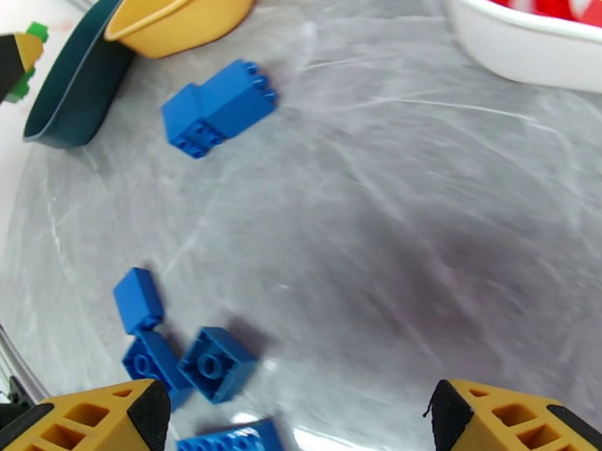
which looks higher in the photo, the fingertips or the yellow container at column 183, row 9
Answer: The yellow container at column 183, row 9.
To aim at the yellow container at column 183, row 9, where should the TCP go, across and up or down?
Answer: Left by 9.1 centimeters / up by 14.3 centimeters.
